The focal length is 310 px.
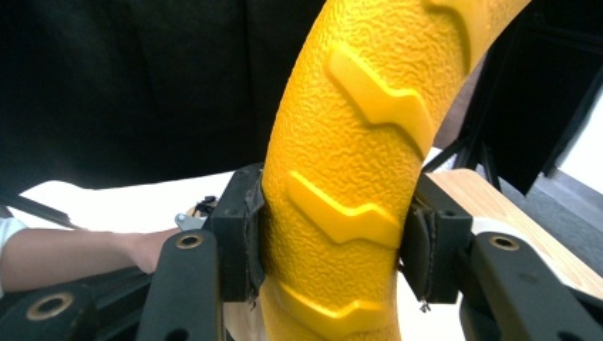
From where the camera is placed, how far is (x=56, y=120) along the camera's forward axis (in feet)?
3.920

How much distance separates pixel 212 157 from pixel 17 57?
0.744 metres

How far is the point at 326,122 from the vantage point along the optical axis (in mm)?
70

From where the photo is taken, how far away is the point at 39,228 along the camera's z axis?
42.7 cm

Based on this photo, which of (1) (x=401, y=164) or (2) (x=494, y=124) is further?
(2) (x=494, y=124)

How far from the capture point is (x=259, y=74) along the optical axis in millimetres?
1248

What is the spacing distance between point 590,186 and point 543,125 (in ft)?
2.211

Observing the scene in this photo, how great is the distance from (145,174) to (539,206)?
1976 mm

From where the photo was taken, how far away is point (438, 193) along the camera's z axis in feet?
0.270

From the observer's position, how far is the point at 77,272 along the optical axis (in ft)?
1.341

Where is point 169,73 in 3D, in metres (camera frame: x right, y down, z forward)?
(-0.483, -0.358, 1.135)

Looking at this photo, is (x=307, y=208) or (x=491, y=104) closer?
(x=307, y=208)

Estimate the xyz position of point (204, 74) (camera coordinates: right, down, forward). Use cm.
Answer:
(-37.0, -36.5, 117.7)

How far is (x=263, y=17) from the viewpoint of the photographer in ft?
3.691

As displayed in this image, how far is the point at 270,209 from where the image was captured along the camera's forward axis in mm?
81

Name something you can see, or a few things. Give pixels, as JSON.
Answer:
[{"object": "yellow ring", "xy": [356, 164]}]

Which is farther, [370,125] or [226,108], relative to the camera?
[226,108]

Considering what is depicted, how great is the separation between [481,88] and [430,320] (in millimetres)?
1274
